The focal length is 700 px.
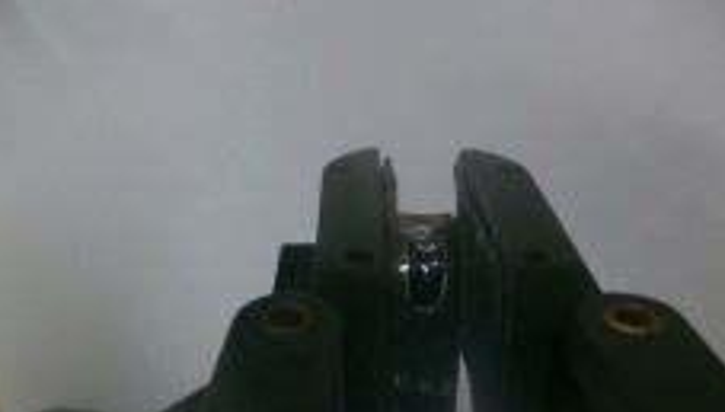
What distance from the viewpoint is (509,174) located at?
0.328ft

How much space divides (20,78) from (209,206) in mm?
107

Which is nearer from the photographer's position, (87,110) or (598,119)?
(598,119)

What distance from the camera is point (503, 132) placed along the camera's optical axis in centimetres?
18.9

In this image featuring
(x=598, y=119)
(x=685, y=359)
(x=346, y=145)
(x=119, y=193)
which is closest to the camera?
(x=685, y=359)

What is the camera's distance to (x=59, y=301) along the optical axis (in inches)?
8.54

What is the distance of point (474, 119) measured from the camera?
193 mm

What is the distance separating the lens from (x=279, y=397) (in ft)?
0.20

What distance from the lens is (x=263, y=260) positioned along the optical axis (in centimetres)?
19.8

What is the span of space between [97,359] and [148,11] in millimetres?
124

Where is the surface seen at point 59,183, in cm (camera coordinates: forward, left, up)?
(23.4, 10.3, 0.8)

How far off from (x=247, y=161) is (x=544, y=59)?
0.303 ft

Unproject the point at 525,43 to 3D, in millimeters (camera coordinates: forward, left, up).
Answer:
(196, -46, 47)

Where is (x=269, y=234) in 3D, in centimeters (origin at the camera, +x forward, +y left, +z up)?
(20.1, 2.7, -0.8)

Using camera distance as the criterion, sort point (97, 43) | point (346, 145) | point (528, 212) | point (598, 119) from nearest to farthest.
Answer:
point (528, 212), point (598, 119), point (346, 145), point (97, 43)

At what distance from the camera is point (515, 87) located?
0.630ft

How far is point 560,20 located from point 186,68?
0.402ft

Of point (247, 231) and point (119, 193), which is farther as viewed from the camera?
point (119, 193)

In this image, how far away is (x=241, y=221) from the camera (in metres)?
0.20

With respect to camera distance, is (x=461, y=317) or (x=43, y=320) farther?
(x=43, y=320)

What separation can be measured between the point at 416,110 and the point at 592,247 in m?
0.06

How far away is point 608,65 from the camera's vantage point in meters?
0.18

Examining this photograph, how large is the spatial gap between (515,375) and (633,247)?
10.0 centimetres
